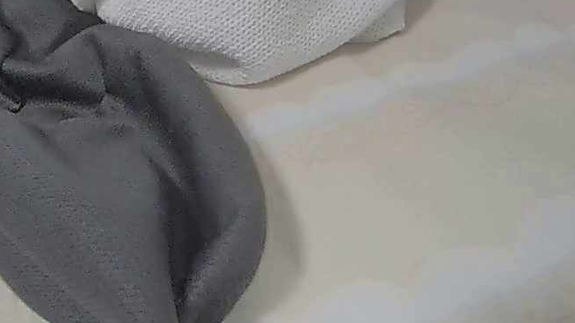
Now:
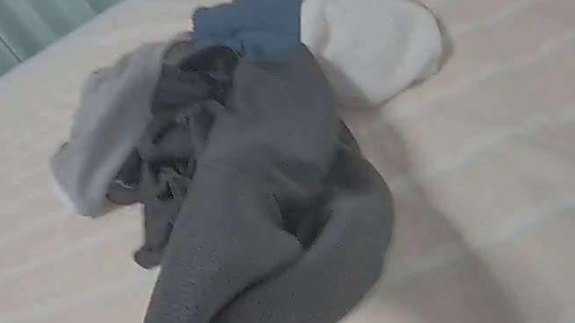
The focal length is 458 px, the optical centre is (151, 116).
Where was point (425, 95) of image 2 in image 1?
[387, 72]
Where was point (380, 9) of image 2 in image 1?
out of view
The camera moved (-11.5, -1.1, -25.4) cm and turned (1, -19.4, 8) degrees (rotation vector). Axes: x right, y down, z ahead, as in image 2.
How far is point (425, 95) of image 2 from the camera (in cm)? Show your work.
Match in image 1: (387, 72)
Lens distortion: too large to triangulate
Depth ≈ 37.7 cm
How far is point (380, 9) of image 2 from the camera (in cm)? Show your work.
Match in image 1: out of view, so can't triangulate
Depth ≈ 40.3 cm
